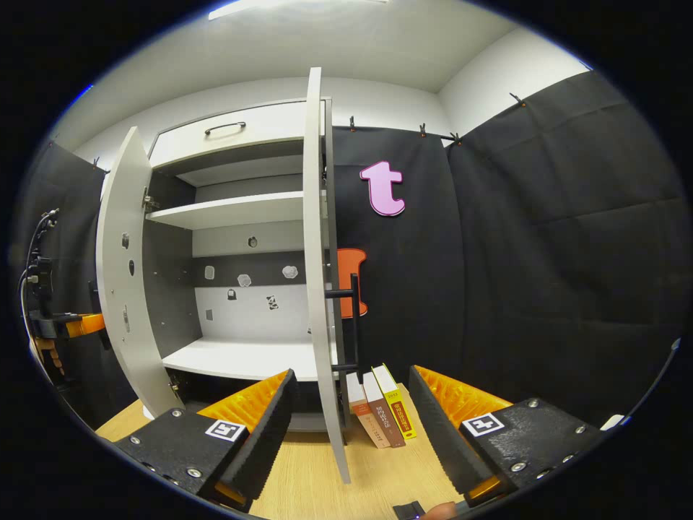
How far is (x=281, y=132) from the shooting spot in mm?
526

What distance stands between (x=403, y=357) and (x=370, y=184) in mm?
1142

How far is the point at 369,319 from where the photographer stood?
1.168 m

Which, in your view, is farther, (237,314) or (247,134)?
(237,314)

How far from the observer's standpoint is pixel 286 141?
547 mm

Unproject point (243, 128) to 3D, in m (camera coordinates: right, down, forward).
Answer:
(-0.294, -0.428, 0.517)

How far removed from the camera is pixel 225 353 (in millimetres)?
643

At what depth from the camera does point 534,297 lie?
860 millimetres

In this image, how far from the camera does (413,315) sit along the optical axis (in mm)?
1195

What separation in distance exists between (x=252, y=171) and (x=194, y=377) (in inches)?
37.12

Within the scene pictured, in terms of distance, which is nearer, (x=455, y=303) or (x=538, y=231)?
(x=538, y=231)

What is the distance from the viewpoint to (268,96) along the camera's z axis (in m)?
1.465

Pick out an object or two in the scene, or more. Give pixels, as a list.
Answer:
- wooden floor [319,483]

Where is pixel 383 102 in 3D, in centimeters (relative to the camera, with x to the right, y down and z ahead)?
(33.1, -161.8, 162.8)

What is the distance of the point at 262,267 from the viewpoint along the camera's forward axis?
83.9 cm

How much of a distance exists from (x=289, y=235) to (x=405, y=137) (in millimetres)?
1220

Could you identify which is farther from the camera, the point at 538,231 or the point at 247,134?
the point at 538,231

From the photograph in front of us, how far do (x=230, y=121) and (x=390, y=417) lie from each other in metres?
1.029
